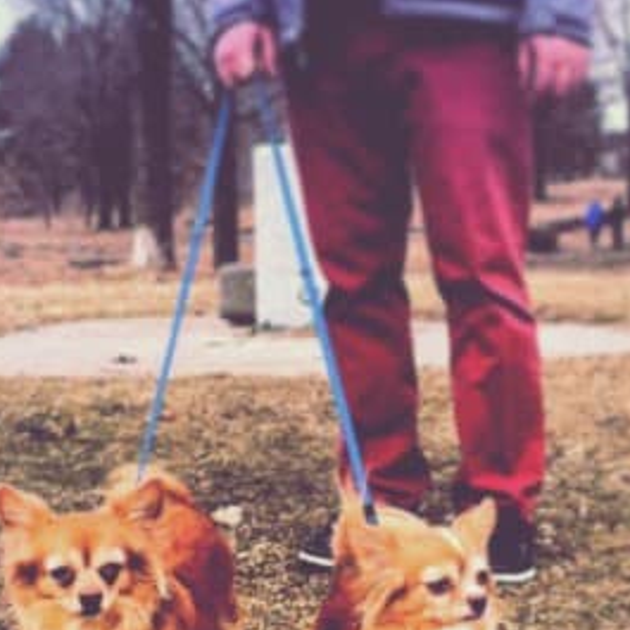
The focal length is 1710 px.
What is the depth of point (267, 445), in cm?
286.5
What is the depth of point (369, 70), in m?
2.07
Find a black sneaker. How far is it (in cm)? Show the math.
Location: (512, 550)
Opposite edges: (509, 507), (512, 583)
Size in the image = √((512 − 509)² + (583 − 507)²) = 76 px
Real size ≈ 10.6 cm
Depth = focal length × real size / size in the image = 1710 × 10.6 / 76 = 238.5 cm
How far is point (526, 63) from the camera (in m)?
2.00
